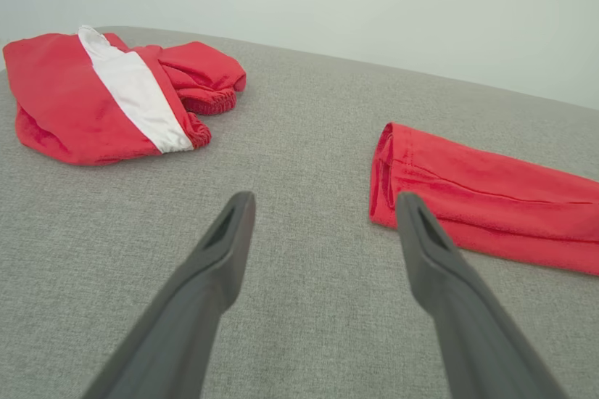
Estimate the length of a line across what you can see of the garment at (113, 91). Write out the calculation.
Physical size ≈ 18.6 cm
Opposite edges: (18, 107), (241, 71)
Size in the image = √((241 − 18)² + (107 − 71)²) = 226 px
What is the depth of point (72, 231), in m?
0.228
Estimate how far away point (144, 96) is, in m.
0.274
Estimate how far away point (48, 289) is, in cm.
20.5
